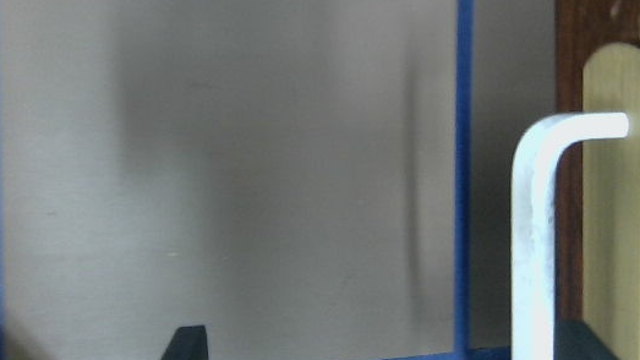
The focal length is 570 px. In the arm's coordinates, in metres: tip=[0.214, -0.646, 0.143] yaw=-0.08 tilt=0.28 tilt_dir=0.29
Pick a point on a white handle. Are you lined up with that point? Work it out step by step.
White handle: pixel (534, 266)
Spot straight below the gripper: (287, 238)
Offset right in the image ≈ 0.059 m
Offset up in the image ≈ 0.012 m, ignoring height (the point only appears below the landing spot because of the viewpoint)
Image right, in the arm's axes = (cos(yaw), sin(yaw)) = (cos(-0.08), sin(-0.08)) = (0.997, -0.080)
Image up, in the arm's axes = (-sin(yaw), cos(yaw)) = (0.080, 0.997)
Move = offset right × image right + offset up × image up = 0.059 × (0.997, -0.080) + 0.012 × (0.080, 0.997) = (0.060, 0.007) m
Goal = tip + move = (0.214, -0.646) + (0.060, 0.007) = (0.274, -0.639) m
Distance to move = √(0.060² + 0.007²) = 0.060 m
Lined up (within 0.02 m)? 0.060 ≥ 0.02, so no
